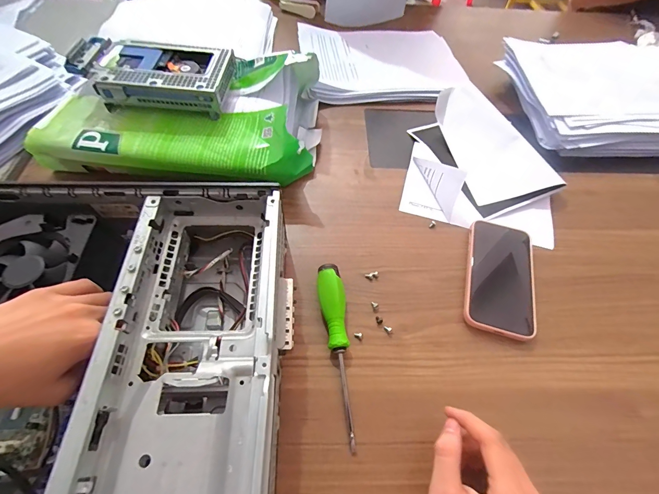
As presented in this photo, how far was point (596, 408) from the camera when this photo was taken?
0.33 metres

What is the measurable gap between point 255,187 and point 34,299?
20.8 cm

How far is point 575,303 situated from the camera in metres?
0.39

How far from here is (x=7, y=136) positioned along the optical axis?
49.1 centimetres

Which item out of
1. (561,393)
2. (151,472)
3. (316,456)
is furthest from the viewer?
(561,393)

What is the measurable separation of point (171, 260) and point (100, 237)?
0.12 m

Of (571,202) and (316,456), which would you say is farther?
(571,202)

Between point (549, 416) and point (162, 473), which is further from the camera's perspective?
point (549, 416)

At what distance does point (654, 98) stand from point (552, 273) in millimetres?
480

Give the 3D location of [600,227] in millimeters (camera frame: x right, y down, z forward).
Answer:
(386, -28, 461)

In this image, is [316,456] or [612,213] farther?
[612,213]

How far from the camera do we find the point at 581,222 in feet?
1.52

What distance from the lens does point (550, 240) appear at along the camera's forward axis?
0.44m

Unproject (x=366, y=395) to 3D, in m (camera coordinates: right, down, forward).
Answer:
(0.038, 0.150, 0.327)

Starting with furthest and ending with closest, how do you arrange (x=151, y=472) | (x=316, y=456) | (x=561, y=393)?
(x=561, y=393), (x=316, y=456), (x=151, y=472)

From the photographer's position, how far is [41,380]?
244mm

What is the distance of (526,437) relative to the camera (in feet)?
1.02

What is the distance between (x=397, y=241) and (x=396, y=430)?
0.22 m

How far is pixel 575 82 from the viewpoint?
0.63m

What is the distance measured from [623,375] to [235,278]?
445 mm

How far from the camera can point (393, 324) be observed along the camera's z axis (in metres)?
0.37

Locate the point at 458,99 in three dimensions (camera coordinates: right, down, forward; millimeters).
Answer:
(210, -240, 527)

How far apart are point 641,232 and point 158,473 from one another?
635 millimetres
